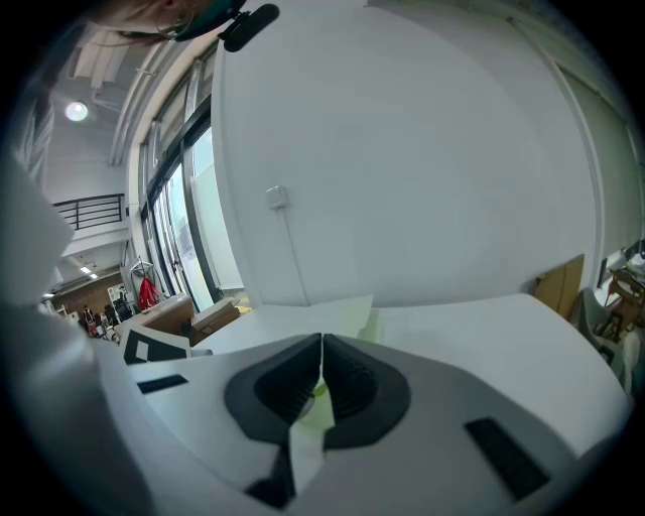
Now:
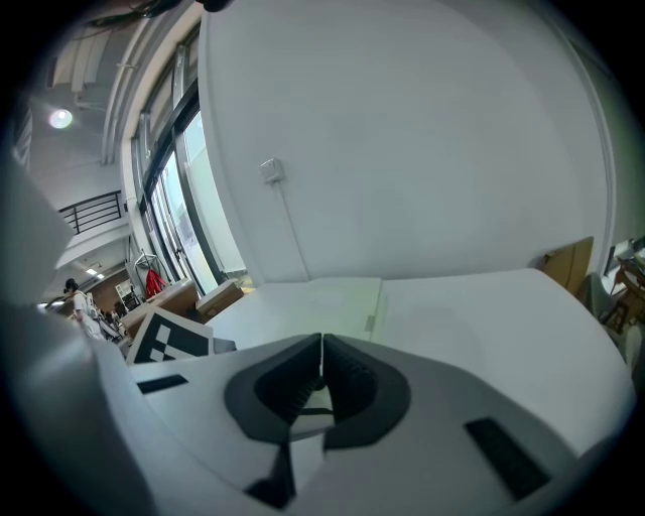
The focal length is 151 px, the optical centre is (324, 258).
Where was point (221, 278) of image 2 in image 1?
[217, 296]
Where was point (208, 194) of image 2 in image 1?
[211, 210]
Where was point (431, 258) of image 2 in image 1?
[426, 287]
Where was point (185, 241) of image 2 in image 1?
[184, 254]
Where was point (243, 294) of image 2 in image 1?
[240, 314]
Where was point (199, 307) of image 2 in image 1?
[194, 324]
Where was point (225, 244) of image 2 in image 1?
[223, 261]
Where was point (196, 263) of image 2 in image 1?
[192, 278]
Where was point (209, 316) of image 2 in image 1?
[204, 334]
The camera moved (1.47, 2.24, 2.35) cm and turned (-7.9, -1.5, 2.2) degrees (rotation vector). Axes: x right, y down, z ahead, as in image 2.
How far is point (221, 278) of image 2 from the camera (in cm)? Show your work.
In image 1: (217, 296)
Lens distortion: too large to triangulate
Depth by eye ≈ 151.6 cm
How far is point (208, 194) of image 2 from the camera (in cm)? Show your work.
In image 1: (211, 210)
Lens distortion: too large to triangulate
Depth by eye ≈ 119.1 cm
